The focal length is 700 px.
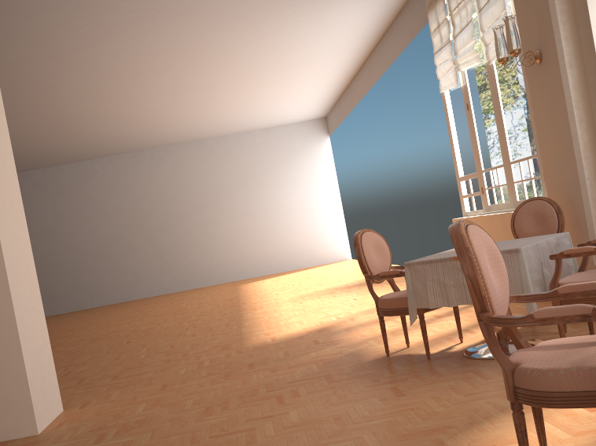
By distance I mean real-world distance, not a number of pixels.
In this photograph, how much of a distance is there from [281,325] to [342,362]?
279cm

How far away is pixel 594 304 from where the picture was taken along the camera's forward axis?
5154 millimetres

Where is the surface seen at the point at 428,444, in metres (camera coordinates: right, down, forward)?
(0.55, 0.95, 2.96)

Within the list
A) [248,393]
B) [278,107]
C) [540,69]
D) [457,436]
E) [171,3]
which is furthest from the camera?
[278,107]

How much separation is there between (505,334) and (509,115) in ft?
11.2

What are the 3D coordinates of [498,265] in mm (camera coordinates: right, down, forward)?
(717, 153, 2544)

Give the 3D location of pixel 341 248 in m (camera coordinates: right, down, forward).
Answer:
(1.20, 0.71, 19.42)

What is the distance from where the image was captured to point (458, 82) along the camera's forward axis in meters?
8.59

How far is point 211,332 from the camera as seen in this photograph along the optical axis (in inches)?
327

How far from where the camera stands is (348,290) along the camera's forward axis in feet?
34.3

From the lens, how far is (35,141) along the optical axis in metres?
15.0

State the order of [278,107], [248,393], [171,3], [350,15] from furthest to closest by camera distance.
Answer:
[278,107], [350,15], [171,3], [248,393]

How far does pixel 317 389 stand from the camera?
171 inches

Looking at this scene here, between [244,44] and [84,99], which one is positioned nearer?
[244,44]

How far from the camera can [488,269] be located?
94.8 inches

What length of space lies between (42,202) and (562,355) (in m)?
18.2

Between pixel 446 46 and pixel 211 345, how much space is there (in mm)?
4579

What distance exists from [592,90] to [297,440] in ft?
10.8

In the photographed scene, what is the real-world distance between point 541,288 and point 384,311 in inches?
43.7

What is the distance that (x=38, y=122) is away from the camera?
1325 cm

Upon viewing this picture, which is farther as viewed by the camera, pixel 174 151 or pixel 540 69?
pixel 174 151

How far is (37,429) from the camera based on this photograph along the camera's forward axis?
4.43m

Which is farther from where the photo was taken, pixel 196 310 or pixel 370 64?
pixel 370 64
